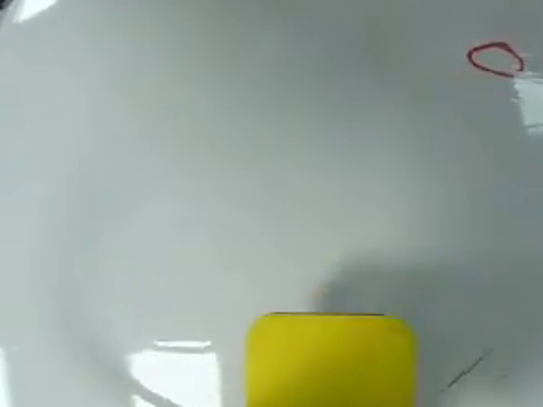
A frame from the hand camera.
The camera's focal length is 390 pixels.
Q: Compute the depth of point (339, 28) in camera coordinates. Roughly is fine.
A: Measured from the camera, point (339, 28) is 192 mm away.
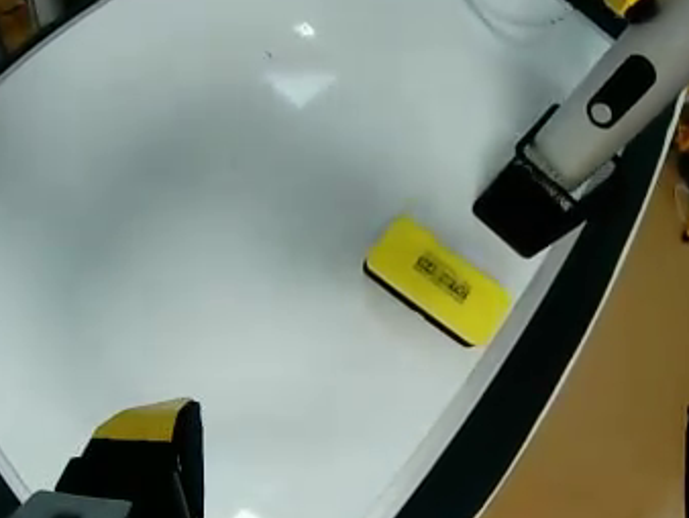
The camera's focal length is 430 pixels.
Q: Compute the depth of point (278, 31) in camera coordinates. Roughly is fine.
A: Measured from the camera, point (278, 31) is 406 mm away.
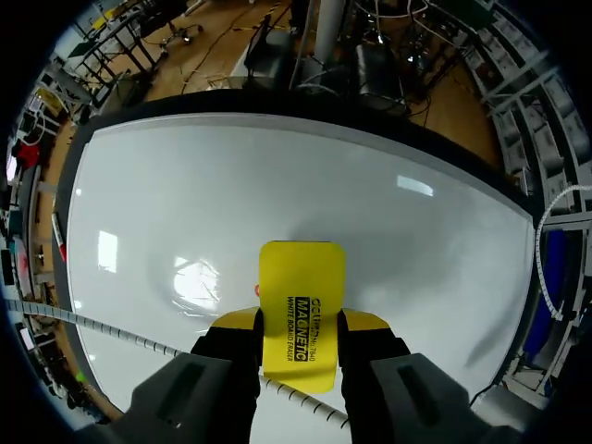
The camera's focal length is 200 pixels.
Q: Compute the depth of point (240, 138) in camera coordinates. Roughly is fine.
A: Measured from the camera, point (240, 138) is 161 mm away.
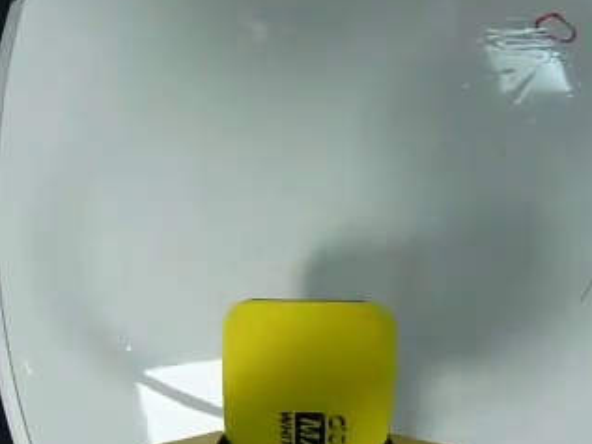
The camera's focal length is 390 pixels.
Q: Compute the depth of point (309, 241) in camera coordinates. Roughly is fine.
A: Measured from the camera, point (309, 241) is 180 mm away.
